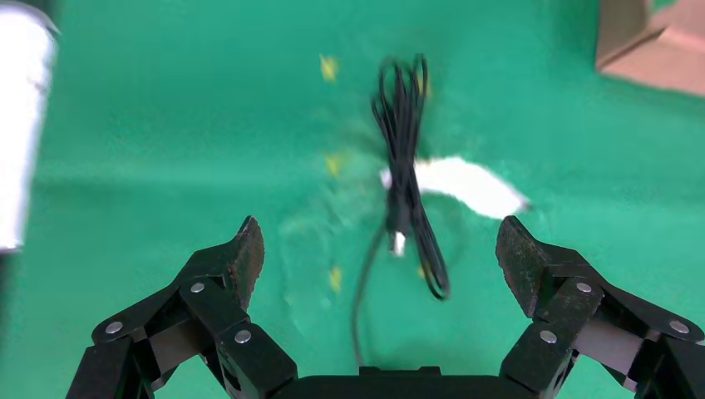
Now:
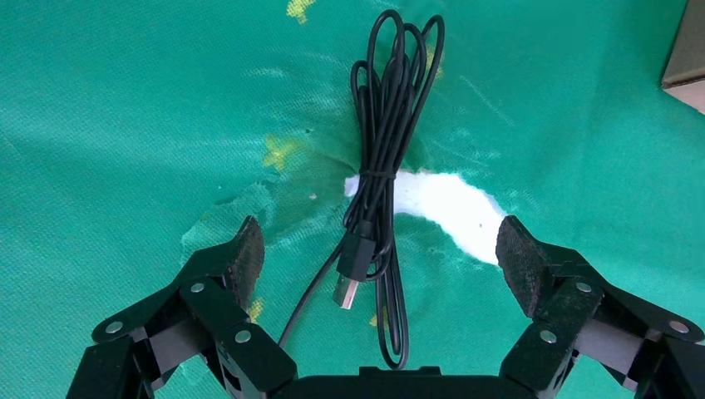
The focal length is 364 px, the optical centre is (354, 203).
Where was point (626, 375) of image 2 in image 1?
on the gripper
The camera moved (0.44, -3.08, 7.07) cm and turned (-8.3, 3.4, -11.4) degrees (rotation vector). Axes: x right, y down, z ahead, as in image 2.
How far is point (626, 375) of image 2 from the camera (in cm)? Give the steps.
In image 1: it moves with the camera, so can't triangulate
Depth ≈ 9.4 cm
